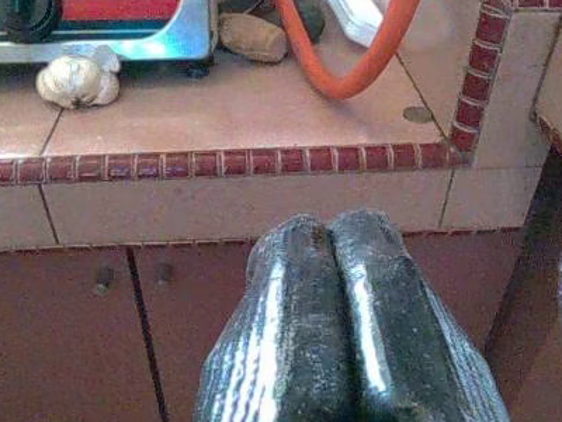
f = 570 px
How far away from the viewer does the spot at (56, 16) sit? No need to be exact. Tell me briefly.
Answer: 41 cm.
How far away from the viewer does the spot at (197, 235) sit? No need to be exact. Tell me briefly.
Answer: 40 cm.
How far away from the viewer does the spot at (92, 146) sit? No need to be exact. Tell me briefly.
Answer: 37 cm.
